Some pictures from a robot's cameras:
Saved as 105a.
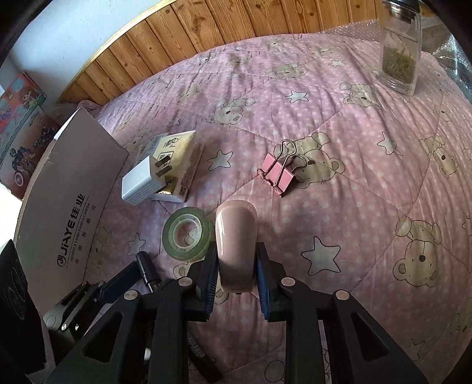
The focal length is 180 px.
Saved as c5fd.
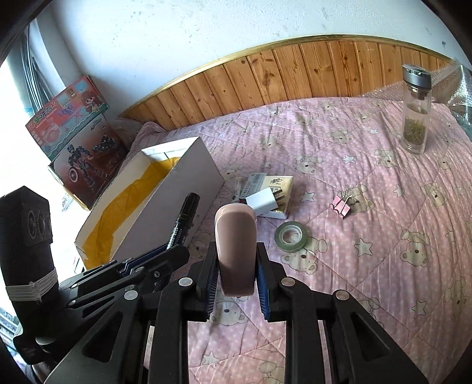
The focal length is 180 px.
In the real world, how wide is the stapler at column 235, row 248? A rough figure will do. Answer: The stapler at column 235, row 248: about 2 cm.
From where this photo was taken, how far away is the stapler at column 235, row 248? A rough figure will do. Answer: Looks like 10 cm.
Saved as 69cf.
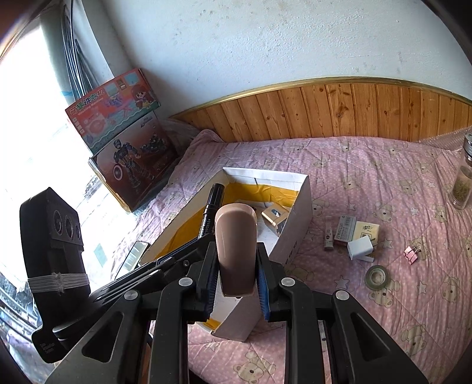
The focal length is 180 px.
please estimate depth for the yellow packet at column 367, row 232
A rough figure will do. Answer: Depth: 28 cm.
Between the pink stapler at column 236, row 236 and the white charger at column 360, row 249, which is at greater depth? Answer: The white charger lies farther out.
